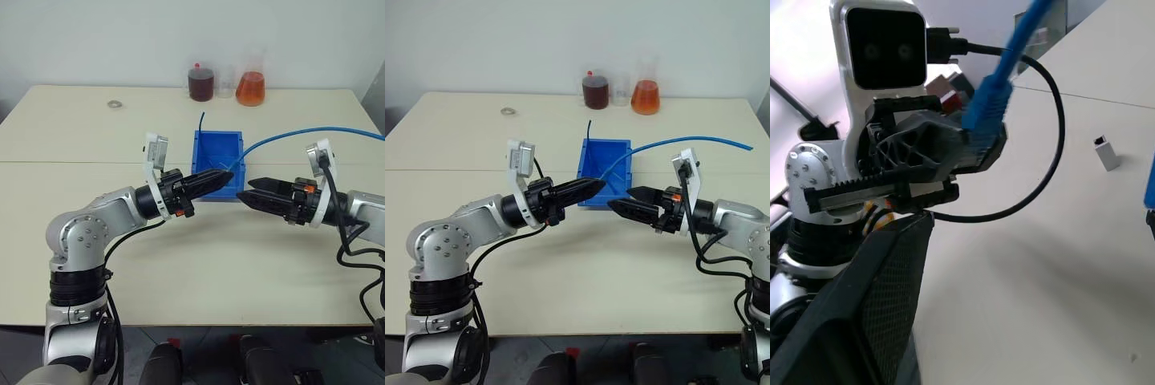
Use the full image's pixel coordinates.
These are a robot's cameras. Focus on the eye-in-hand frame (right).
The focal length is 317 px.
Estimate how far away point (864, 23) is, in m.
0.151
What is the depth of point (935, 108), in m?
0.168
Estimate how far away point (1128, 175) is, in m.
0.326
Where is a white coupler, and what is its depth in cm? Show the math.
Pixel: (1105, 153)
Opposite edges: (1096, 138), (1114, 167)
Span in pixels = sqrt((1114 - 1096)^2 + (167 - 138)^2) = 34 px
Physical span ≈ 3.8 cm
Depth = focal length * physical span / span in pixels = 317 * 3.8 / 34 = 35.4 cm
